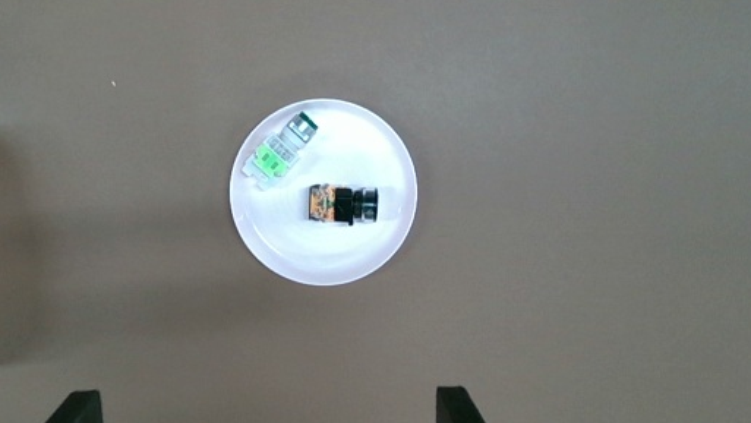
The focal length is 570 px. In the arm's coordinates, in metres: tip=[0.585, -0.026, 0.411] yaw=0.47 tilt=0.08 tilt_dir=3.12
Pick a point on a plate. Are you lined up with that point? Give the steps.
Plate: at (356, 152)
Spot straight below the gripper: (321, 221)
Offset right in the picture ≈ 0.035 m
Offset up in the picture ≈ 0.067 m
Picture right, in the arm's axes = (cos(yaw), sin(yaw)) = (cos(0.47), sin(0.47)) = (0.892, 0.453)
Picture up, in the arm's axes = (-sin(yaw), cos(yaw)) = (-0.453, 0.892)
Move = offset right · picture right + offset up · picture up = 0.035 · (0.892, 0.453) + 0.067 · (-0.453, 0.892) = (0.001, 0.076) m
Goal = tip + move = (0.585, -0.026) + (0.001, 0.076) = (0.586, 0.050) m
Length of the move = √(0.001² + 0.076²) = 0.076 m
Lined up (within 0.02 m)? 0.076 ≥ 0.02, so no
